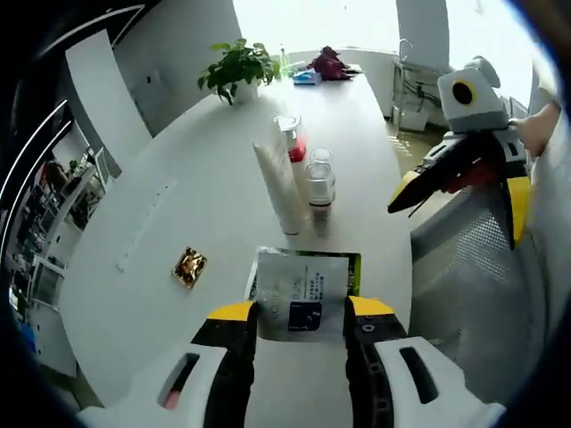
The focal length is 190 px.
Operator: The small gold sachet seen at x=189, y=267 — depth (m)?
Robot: The depth is 0.297 metres.
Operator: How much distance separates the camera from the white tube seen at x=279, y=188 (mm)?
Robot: Its depth is about 190 millimetres.
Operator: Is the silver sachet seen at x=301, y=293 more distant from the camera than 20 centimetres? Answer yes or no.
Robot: no
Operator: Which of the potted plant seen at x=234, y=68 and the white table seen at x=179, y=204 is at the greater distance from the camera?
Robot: The potted plant is deeper.
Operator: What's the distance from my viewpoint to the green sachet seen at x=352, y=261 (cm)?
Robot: 25.3 centimetres from the camera.
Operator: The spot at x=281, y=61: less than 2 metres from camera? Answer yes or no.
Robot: yes
